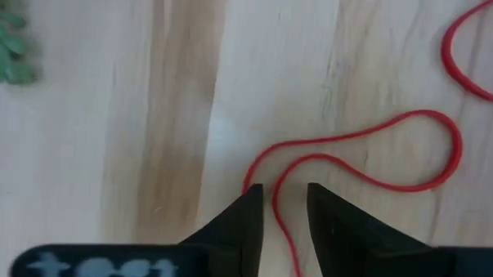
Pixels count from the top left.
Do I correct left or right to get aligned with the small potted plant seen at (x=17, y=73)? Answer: left
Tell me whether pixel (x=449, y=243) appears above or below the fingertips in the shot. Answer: below
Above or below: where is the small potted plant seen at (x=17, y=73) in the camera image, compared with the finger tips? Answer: above
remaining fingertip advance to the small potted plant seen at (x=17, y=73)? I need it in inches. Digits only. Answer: 0.5
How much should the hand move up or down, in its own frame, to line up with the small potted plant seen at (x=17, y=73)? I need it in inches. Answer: 1.9 up
